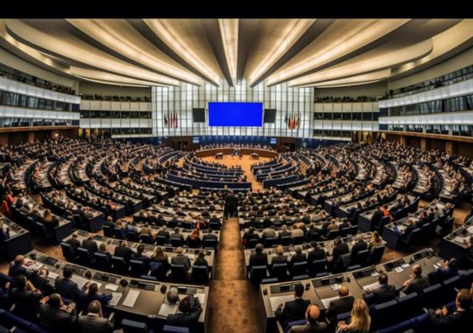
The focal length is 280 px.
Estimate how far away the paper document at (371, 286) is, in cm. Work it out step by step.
Edge pixels: (363, 290), (379, 284)
True size ≈ 36.4 cm
Apparent size = √((379 - 363)² + (290 - 284)²) = 17 px
Distance = focal length × true size / apparent size = 280 × 36.4 / 17 = 599.5 cm
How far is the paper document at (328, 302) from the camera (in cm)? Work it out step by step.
Edge pixels: (320, 300), (339, 297)
True size ≈ 38.4 cm
Apparent size = √((339 - 320)² + (300 - 297)²) = 19 px
Distance = focal length × true size / apparent size = 280 × 38.4 / 19 = 565.9 cm
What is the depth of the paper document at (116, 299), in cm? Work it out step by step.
Edge pixels: (117, 292), (113, 306)
True size ≈ 28.8 cm
Apparent size = √((117 - 113)² + (306 - 292)²) = 15 px
Distance = focal length × true size / apparent size = 280 × 28.8 / 15 = 537.6 cm
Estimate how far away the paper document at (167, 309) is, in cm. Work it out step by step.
Edge pixels: (159, 309), (177, 309)
True size ≈ 33.3 cm
Apparent size = 177 - 159 = 18 px
Distance = focal length × true size / apparent size = 280 × 33.3 / 18 = 518.0 cm
